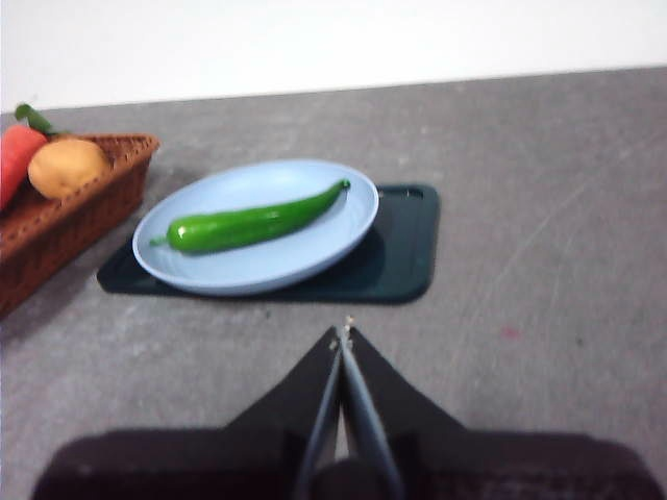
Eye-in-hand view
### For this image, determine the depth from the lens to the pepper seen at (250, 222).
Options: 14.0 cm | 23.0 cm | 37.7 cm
37.7 cm

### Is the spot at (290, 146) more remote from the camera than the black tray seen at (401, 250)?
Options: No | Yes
Yes

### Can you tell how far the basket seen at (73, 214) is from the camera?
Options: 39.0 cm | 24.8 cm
39.0 cm

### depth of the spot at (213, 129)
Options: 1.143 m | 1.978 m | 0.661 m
0.661 m

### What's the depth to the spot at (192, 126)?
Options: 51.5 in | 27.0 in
27.0 in

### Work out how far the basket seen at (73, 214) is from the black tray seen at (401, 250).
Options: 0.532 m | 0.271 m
0.271 m

